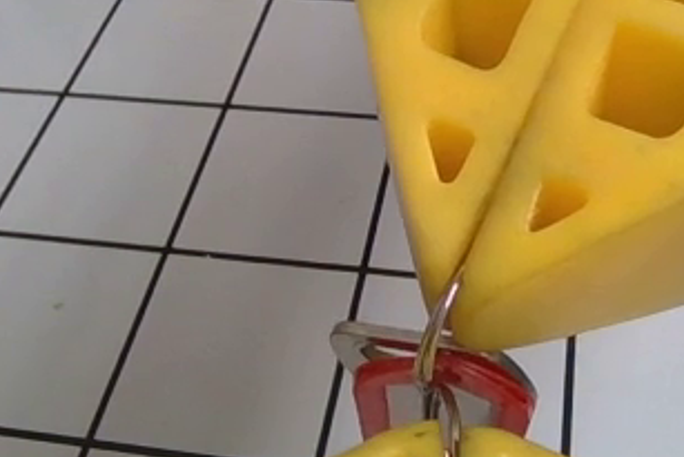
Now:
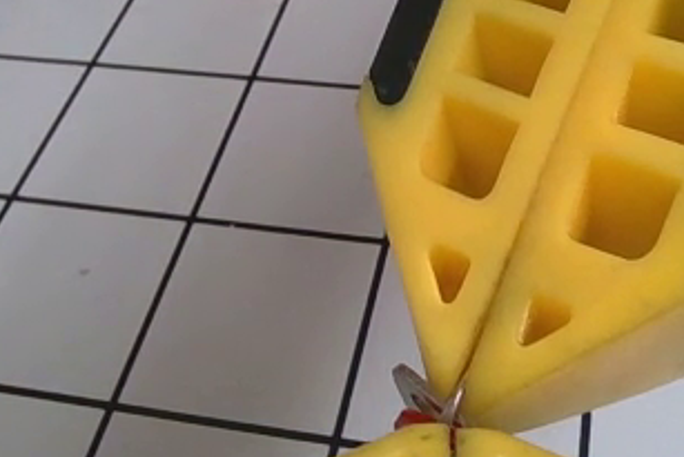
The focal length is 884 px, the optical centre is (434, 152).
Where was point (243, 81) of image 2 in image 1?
[217, 109]
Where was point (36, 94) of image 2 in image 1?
[7, 125]
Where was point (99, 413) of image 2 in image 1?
[75, 450]
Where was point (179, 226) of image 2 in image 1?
[154, 257]
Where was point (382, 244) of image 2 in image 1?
[359, 271]
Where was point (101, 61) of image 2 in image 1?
[73, 91]
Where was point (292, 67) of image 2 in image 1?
[266, 95]
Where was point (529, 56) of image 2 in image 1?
moved
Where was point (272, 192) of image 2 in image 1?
[248, 222]
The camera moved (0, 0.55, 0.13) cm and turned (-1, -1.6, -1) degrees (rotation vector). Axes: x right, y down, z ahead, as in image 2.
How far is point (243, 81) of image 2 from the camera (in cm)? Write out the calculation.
Same point in image 1: (217, 109)
Lens distortion: small
Without the rotation = (217, 109) rotated by (1, 1.6, 1) degrees = (244, 90)
Parallax in y = 90 - 81 = 9 px, too small to triangulate
Depth by eye ≈ 50.2 cm
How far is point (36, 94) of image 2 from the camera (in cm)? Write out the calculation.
Same point in image 1: (7, 125)
Lens distortion: small
Without the rotation = (7, 125) rotated by (1, 1.6, 1) degrees = (37, 103)
Parallax in y = 103 - 94 = 9 px, too small to triangulate
Depth by eye ≈ 50.5 cm
